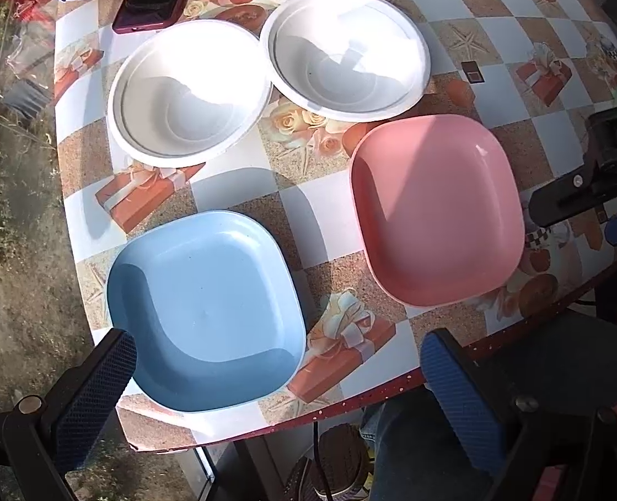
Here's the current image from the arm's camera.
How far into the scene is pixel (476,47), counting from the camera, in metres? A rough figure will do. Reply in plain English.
0.26 m from the camera.
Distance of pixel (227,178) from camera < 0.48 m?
Yes.
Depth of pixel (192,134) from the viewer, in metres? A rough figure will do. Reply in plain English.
Roughly 0.25 m.
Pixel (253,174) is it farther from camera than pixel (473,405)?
Yes.
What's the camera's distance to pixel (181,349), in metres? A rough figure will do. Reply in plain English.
Approximately 0.24 m.
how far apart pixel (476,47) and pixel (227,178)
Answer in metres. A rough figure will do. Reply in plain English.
About 0.27 m.
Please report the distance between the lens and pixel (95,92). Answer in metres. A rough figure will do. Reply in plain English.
0.25 m or so.
